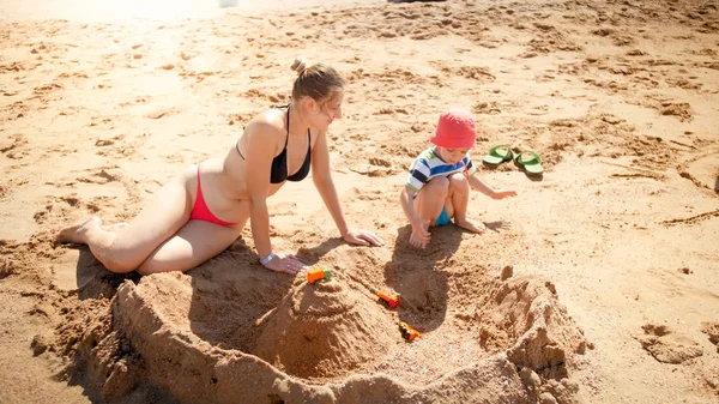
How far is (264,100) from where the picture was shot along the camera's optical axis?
5.84 m

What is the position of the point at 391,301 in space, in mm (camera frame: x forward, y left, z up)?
(3205, -160, -500)

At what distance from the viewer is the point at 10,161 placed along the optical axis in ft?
15.8

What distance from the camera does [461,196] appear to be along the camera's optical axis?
3713 millimetres

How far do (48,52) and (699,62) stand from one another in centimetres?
705

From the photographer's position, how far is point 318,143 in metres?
3.59

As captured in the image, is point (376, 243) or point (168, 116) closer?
point (376, 243)

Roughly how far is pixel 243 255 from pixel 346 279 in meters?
0.64

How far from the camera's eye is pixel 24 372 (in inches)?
112

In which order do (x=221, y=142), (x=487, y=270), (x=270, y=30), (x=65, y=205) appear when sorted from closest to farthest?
(x=487, y=270)
(x=65, y=205)
(x=221, y=142)
(x=270, y=30)

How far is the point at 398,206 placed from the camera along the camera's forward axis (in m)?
4.23

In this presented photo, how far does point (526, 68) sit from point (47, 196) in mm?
4597

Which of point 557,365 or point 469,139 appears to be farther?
point 469,139

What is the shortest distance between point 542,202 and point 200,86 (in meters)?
3.54

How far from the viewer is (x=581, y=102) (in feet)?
18.9

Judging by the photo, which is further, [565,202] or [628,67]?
[628,67]

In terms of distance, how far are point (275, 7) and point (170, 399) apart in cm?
719

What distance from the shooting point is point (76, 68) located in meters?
6.67

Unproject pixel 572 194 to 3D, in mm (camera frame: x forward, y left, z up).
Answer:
(4367, -1457, 49)

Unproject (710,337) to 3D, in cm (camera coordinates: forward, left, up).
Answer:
(293, -161, -62)

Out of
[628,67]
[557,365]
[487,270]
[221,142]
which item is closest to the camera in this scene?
[557,365]

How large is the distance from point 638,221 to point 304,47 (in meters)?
4.30

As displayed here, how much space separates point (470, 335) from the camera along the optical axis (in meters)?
2.95
